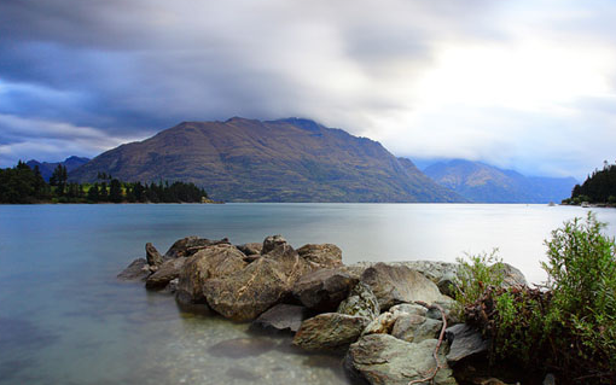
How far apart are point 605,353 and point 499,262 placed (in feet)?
9.08

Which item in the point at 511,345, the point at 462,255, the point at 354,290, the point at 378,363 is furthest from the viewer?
the point at 462,255

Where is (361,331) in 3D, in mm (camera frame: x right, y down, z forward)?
(1469, 3783, 10148)

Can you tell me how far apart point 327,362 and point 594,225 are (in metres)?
6.50

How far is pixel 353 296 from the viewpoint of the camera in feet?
37.5

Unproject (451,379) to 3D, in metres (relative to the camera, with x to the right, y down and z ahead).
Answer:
(2.76, 3.64, 7.04)

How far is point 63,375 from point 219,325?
4326 mm

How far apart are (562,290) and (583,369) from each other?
131 cm

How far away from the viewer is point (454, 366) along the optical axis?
23.6 ft

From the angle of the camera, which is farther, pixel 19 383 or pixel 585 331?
pixel 19 383

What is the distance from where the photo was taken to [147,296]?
17347 millimetres

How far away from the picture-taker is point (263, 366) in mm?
9186

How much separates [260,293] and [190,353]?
3.53 meters

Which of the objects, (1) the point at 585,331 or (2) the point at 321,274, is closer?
(1) the point at 585,331

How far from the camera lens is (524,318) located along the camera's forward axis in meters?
6.36

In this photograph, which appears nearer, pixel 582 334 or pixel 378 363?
pixel 582 334

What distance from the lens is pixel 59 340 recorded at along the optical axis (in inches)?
466

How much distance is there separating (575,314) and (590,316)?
0.23 metres

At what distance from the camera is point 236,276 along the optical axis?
14.1m

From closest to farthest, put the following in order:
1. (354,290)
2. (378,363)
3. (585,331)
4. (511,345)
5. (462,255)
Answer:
(585,331) < (511,345) < (378,363) < (354,290) < (462,255)

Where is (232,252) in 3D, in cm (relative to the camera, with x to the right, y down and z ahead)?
(-304, 260, 1639)

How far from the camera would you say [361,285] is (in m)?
11.7

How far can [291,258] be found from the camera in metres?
14.9
